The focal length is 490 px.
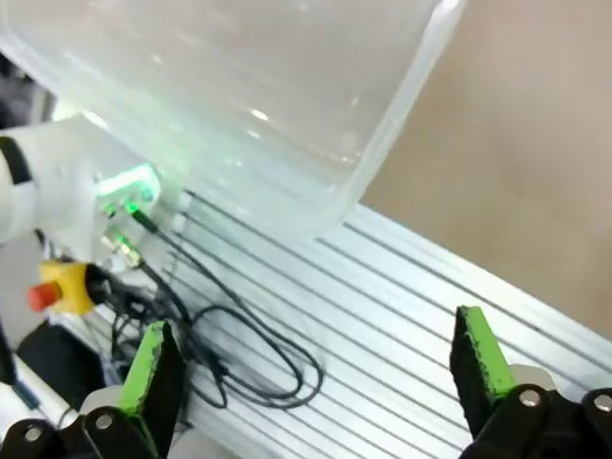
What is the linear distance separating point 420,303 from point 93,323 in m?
0.467

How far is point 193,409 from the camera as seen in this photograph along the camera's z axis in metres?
0.680

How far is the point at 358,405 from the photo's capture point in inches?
22.45

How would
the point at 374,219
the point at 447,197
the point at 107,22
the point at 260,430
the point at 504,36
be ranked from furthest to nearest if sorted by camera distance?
the point at 260,430
the point at 374,219
the point at 107,22
the point at 447,197
the point at 504,36

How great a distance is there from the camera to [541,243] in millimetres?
300

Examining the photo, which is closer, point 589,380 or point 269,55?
point 269,55

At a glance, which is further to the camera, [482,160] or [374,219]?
[374,219]

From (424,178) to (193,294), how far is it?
0.385 metres

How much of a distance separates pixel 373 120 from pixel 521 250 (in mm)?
131

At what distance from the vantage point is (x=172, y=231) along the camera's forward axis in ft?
2.009

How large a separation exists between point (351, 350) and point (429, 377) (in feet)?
0.308

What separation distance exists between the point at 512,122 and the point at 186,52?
249mm

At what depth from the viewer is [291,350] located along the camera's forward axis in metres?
0.584

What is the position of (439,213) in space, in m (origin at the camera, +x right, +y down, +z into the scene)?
(0.089, -0.010, 0.324)

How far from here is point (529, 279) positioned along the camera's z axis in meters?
0.309

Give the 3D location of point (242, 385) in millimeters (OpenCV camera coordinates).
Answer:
(-83, 206, 628)

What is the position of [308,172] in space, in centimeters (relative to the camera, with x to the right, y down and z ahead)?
(0.1, -3.9, 34.1)

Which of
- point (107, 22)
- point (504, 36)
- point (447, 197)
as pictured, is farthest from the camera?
point (107, 22)

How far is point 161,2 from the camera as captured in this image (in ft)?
1.196

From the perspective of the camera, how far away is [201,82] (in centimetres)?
36.9

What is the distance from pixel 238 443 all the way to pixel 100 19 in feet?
1.884

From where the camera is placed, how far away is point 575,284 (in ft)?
0.972

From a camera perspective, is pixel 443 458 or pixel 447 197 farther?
pixel 443 458
